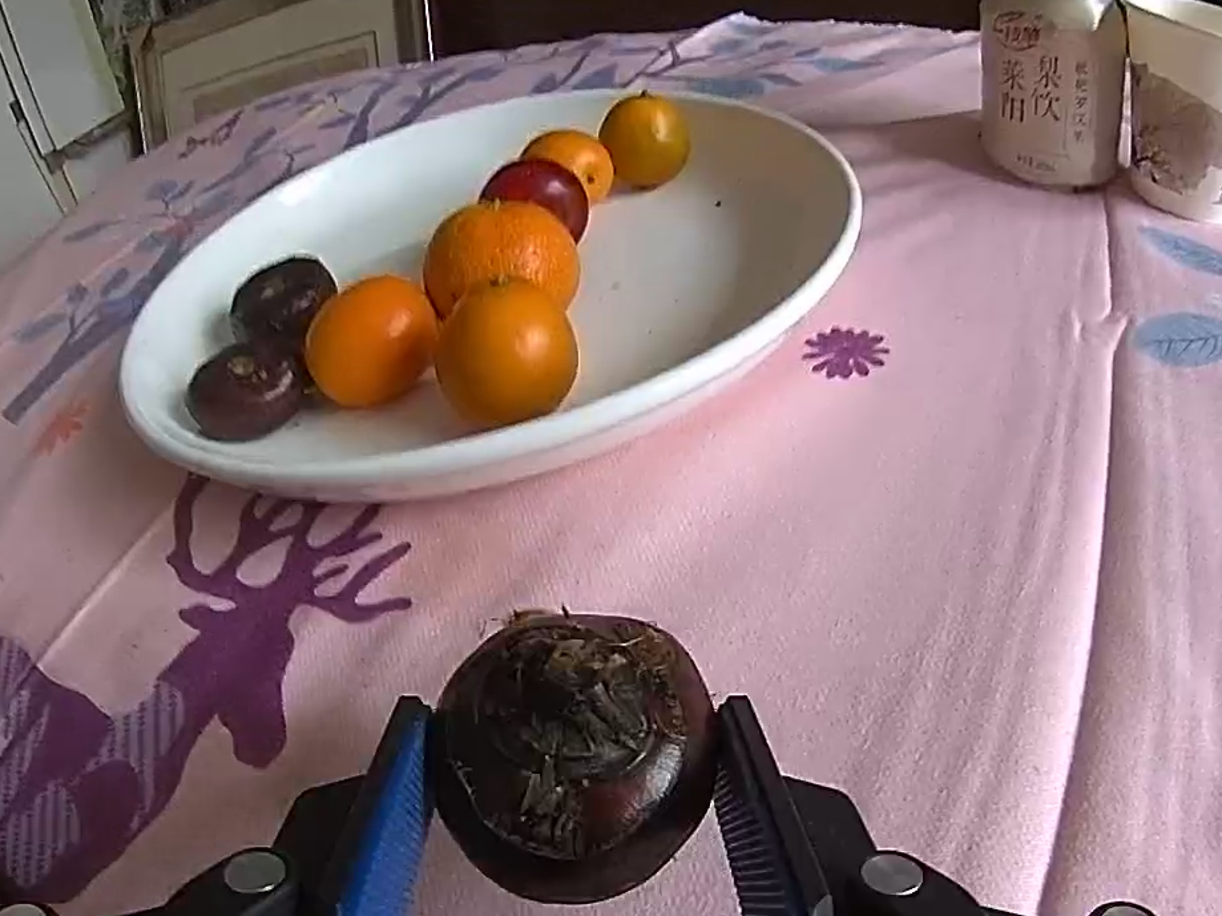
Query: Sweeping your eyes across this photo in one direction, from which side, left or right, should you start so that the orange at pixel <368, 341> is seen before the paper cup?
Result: Left
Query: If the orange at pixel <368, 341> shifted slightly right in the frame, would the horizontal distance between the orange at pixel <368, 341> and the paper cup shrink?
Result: Yes
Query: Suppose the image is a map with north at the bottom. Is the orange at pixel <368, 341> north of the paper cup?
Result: Yes
